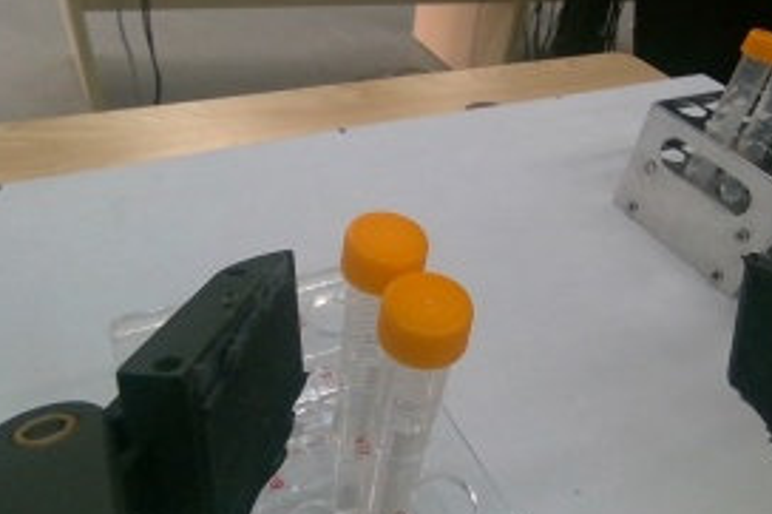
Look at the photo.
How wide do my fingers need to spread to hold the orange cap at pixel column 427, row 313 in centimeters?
2.0
